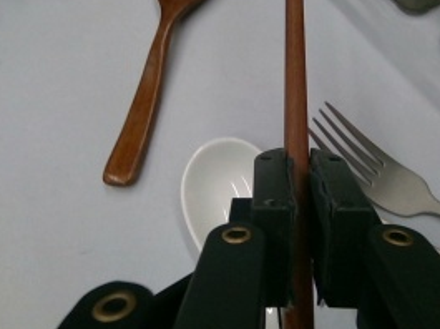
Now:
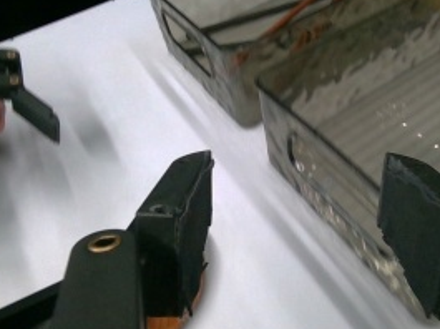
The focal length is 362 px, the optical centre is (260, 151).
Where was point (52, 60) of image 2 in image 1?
out of view
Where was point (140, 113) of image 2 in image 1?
out of view
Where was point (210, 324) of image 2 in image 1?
[219, 12]
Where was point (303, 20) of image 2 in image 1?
out of view
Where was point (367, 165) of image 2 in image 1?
out of view
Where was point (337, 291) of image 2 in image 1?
out of view
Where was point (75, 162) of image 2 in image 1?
out of view
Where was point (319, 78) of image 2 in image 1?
out of view
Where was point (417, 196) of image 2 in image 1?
on the gripper
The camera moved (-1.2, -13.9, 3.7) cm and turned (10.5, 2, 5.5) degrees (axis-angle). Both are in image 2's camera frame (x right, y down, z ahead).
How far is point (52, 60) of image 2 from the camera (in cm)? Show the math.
Match in image 1: out of view, so can't triangulate
Estimated depth ≈ 38.9 cm
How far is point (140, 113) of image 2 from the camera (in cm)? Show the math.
Match in image 1: out of view, so can't triangulate
Estimated depth ≈ 31.9 cm
